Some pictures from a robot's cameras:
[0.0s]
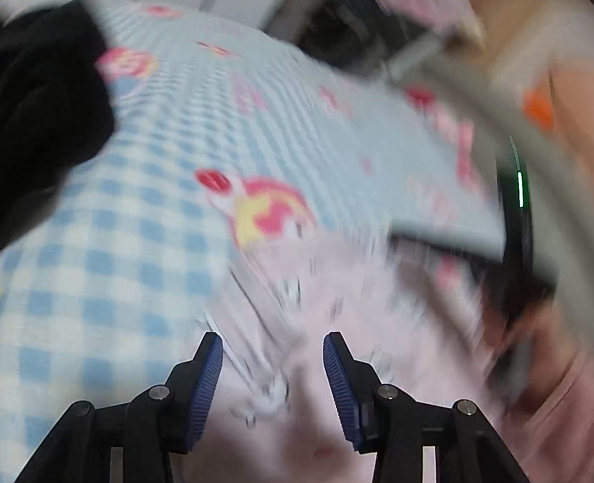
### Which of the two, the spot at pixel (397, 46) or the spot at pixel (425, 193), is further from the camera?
the spot at pixel (397, 46)

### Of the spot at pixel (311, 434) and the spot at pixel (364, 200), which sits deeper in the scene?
the spot at pixel (364, 200)

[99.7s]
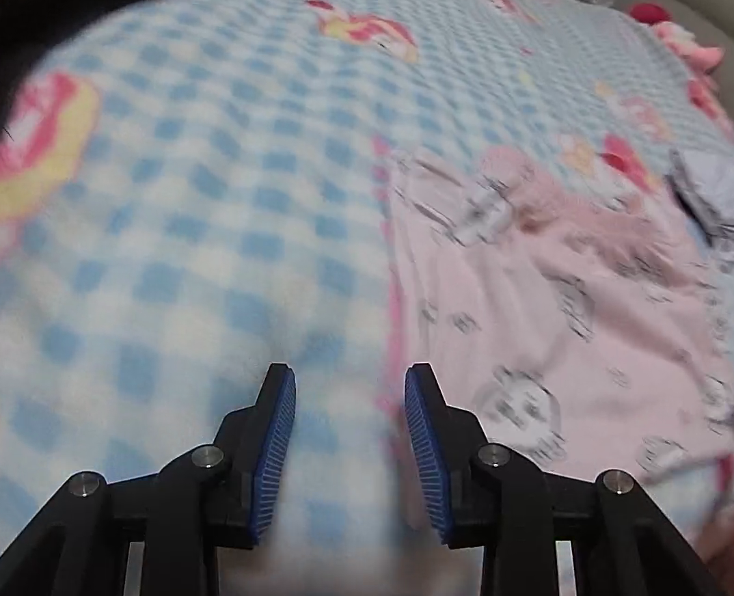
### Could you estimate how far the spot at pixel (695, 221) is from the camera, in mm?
396 mm

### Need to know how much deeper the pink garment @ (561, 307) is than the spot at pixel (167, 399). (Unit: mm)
83 mm

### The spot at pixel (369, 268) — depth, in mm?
162 mm

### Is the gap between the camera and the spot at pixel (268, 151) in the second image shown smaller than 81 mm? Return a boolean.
false

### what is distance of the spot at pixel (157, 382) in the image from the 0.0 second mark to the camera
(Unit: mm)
97 mm

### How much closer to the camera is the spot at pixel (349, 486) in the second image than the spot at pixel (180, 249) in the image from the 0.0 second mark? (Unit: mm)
36 mm

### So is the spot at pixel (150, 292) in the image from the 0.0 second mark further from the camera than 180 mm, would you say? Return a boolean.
false

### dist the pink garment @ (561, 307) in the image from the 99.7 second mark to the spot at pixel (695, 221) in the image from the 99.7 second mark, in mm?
387 mm

